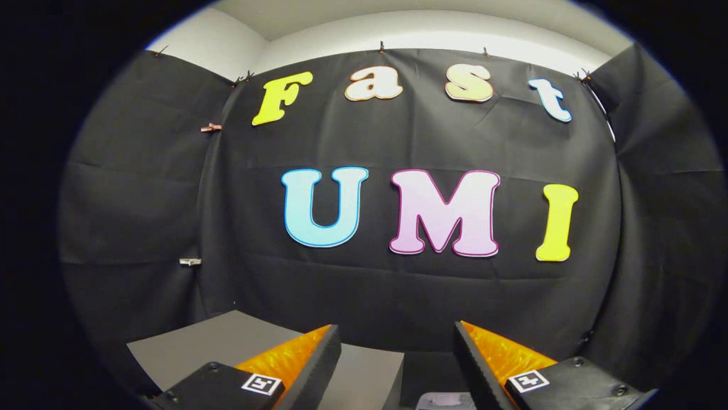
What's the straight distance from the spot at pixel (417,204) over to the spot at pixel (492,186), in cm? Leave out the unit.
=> 25.9
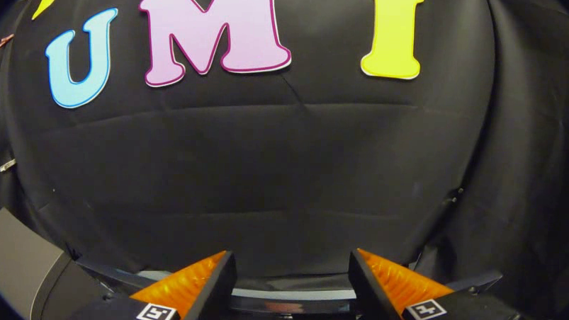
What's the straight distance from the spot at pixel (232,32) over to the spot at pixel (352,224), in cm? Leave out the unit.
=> 74.5
